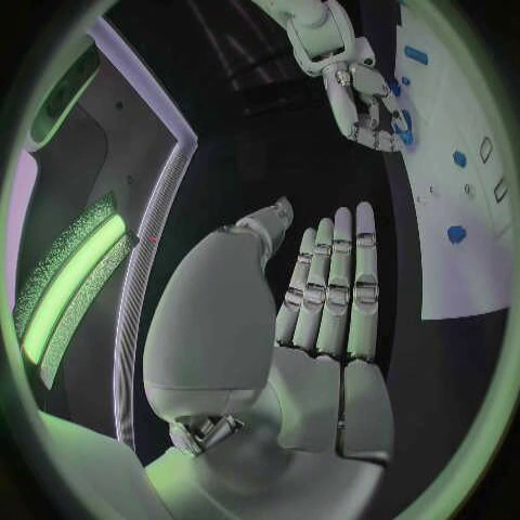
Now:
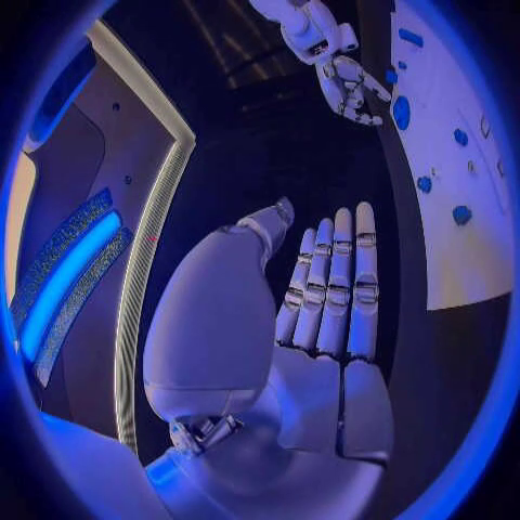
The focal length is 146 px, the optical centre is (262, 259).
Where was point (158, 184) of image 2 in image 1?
[160, 185]
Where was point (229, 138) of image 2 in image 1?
[230, 140]
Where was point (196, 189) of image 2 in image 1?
[198, 190]
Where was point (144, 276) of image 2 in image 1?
[144, 278]
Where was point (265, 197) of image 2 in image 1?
[267, 201]
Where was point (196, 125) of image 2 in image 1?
[198, 126]
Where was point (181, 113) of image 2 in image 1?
[183, 114]
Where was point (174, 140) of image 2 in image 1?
[176, 141]
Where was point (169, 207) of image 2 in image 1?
[170, 208]
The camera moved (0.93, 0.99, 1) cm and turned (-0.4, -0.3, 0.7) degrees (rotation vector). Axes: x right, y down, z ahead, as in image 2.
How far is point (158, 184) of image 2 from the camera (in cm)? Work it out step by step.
Match in image 1: (160, 185)
Lens distortion: too large to triangulate
Depth by eye ≈ 117.3 cm
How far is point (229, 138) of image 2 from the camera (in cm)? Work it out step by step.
Match in image 1: (230, 140)
Lens distortion: too large to triangulate
Depth by eye ≈ 116.0 cm
